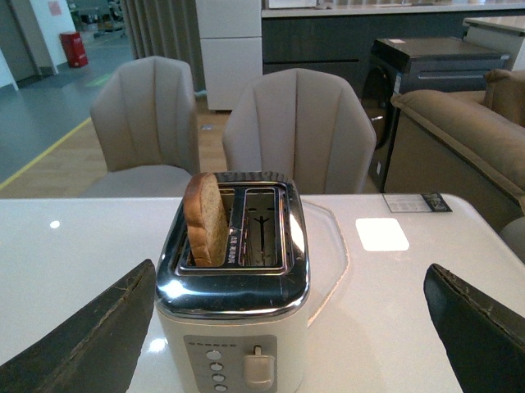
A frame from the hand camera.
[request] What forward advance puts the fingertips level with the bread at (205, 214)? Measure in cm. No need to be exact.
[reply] 22 cm
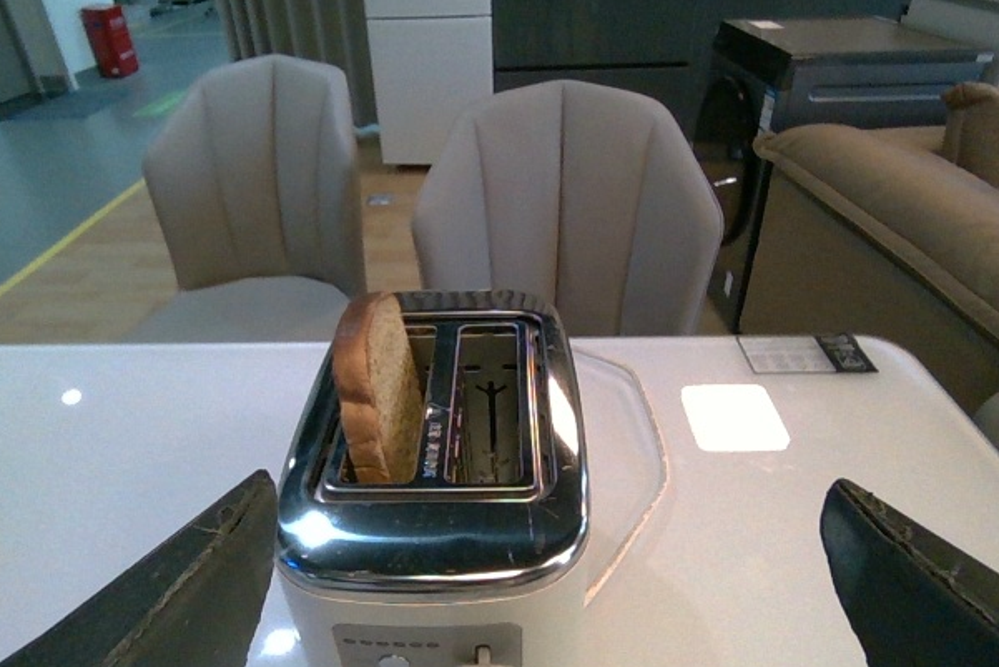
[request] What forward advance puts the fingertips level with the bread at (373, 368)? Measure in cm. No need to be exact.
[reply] 22 cm
